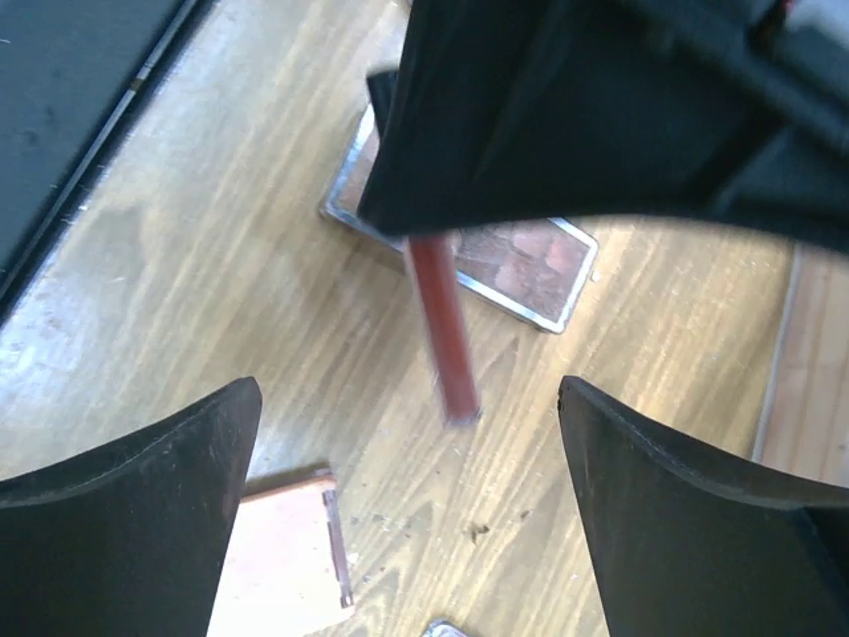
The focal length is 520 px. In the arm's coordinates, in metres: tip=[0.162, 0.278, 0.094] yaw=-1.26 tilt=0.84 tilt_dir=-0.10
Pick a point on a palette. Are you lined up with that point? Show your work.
Palette: pixel (528, 268)
Going straight down, the gripper lands at: (336, 348)
Gap right in the image ≈ 0.090 m
Gap up in the image ≈ 0.032 m
Image right, in the arm's axes = (cos(yaw), sin(yaw)) = (cos(-1.26), sin(-1.26)) = (0.306, -0.952)
Image up, in the arm's axes = (-sin(yaw), cos(yaw)) = (0.952, 0.306)
Move = gap right × image right + gap up × image up = 0.090 × (0.306, -0.952) + 0.032 × (0.952, 0.306) = (0.058, -0.076) m
Goal = tip + move = (0.162, 0.278) + (0.058, -0.076) = (0.220, 0.202) m
Distance to move = √(0.058² + (-0.076)²) = 0.096 m
Lined up (within 0.02 m)? 0.096 ≥ 0.02, so no
